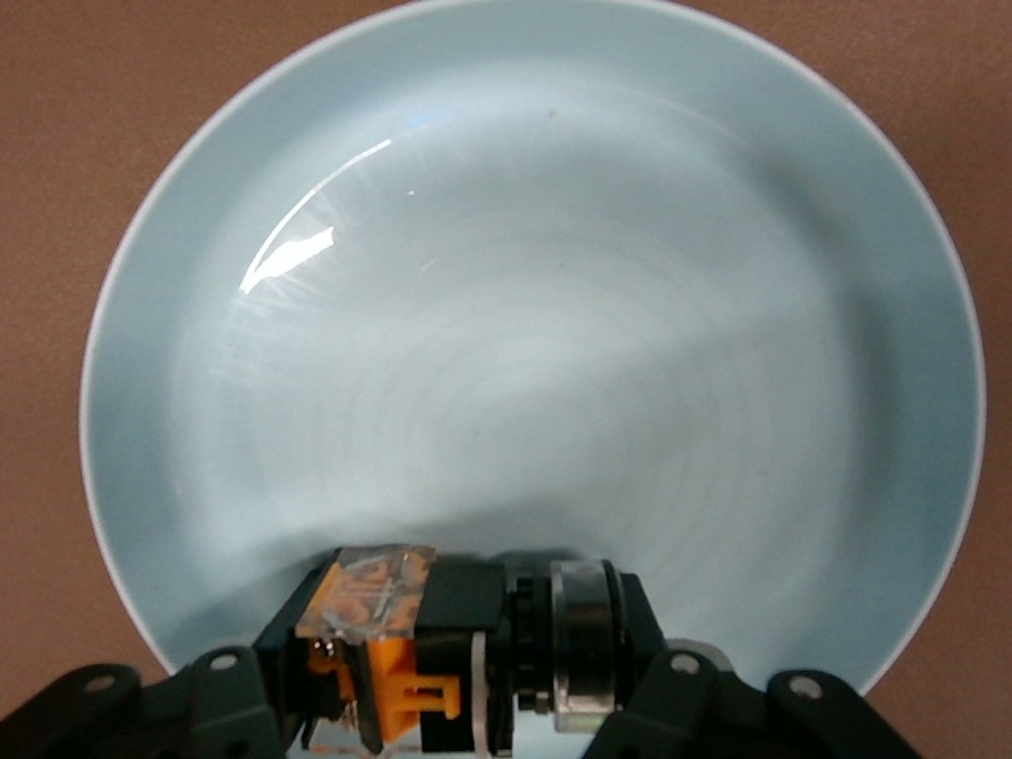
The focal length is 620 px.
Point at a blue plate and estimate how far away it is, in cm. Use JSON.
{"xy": [522, 237], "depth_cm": 13.2}
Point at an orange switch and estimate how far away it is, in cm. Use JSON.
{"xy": [404, 647], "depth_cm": 11.7}
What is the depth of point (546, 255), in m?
0.133
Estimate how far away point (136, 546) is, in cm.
13.0
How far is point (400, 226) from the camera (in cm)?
13.0
